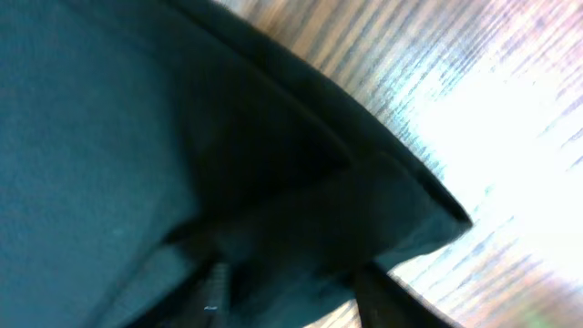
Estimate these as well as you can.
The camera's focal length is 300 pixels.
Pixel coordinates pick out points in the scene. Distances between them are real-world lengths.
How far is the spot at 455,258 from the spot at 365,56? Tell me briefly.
Best guess: 9.8 centimetres.
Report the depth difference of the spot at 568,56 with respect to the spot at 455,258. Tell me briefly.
I'd say -4.1 centimetres.
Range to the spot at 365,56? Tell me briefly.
The spot at 365,56 sits about 8.8 centimetres away.
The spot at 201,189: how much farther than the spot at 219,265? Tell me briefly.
Something like 2.1 centimetres.
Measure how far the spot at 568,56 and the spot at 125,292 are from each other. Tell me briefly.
It comes to 19.1 centimetres.
